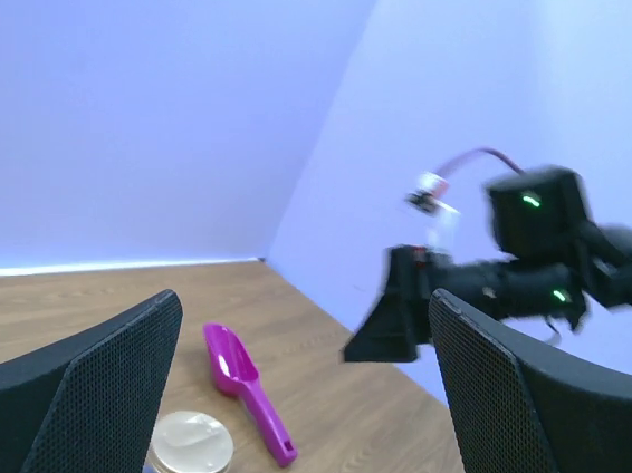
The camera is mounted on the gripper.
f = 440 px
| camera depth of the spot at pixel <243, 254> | 1060mm. |
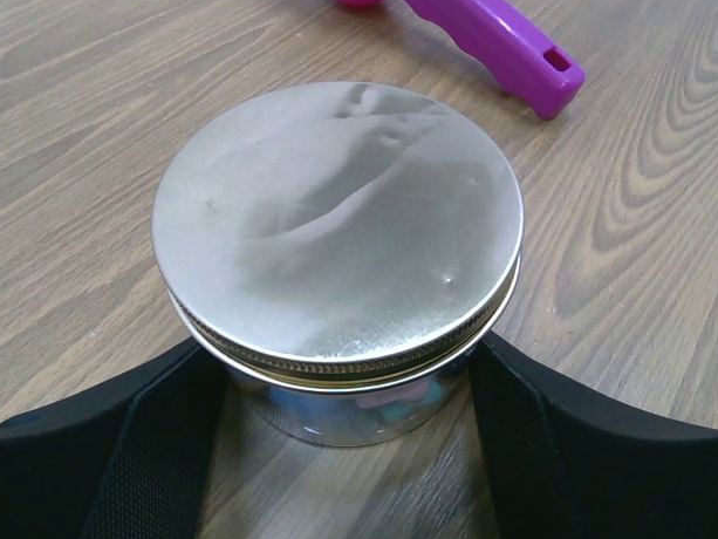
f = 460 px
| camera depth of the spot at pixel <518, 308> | 163mm. |
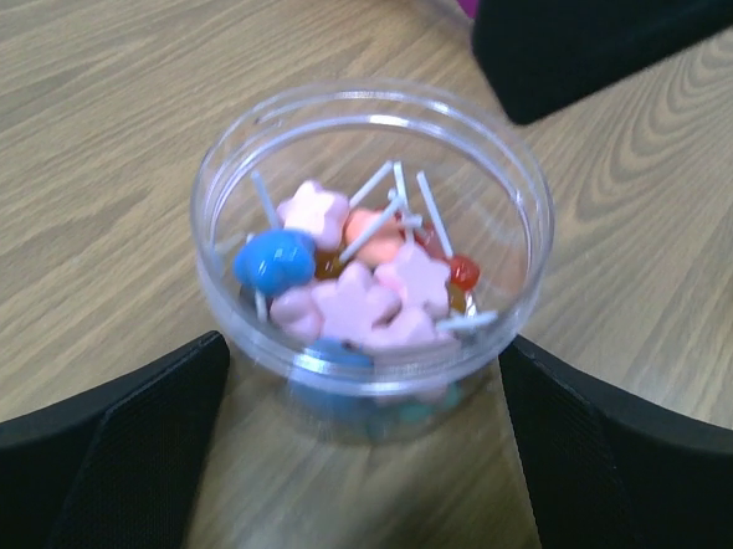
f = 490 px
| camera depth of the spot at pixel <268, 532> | 130mm. |
